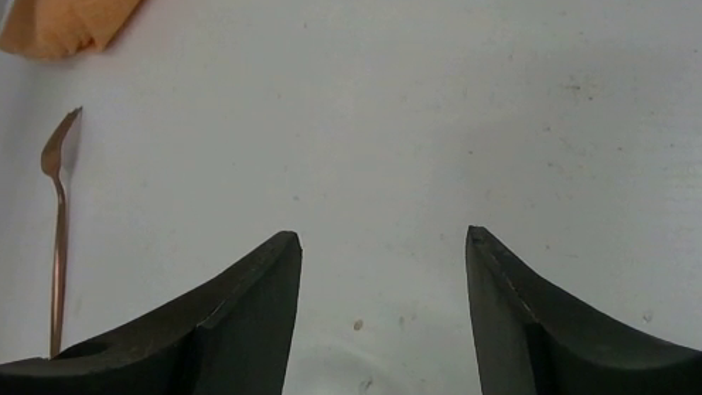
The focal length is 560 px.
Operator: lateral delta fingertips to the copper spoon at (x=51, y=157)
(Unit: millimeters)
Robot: left by 261
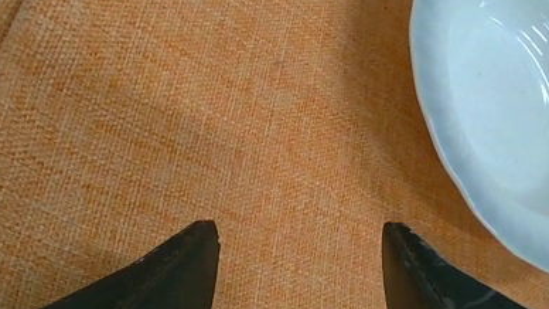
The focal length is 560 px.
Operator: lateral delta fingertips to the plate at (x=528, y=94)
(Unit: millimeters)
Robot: right by 119
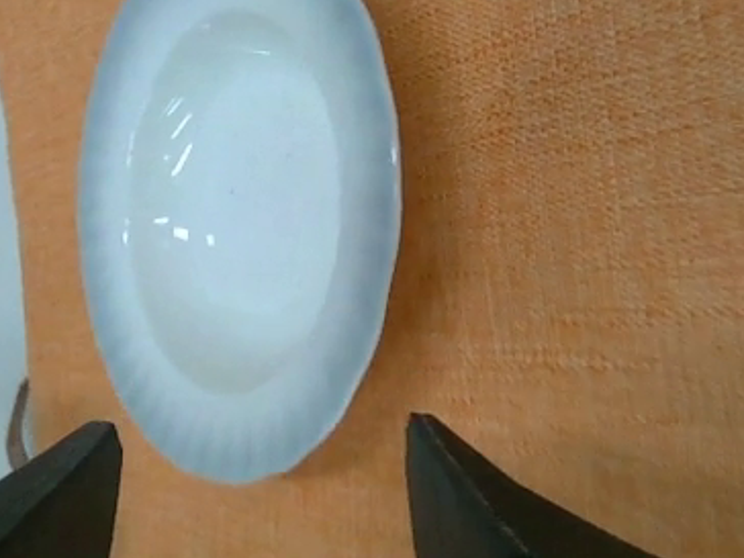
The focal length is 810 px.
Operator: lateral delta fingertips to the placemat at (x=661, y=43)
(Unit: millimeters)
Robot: right by 87
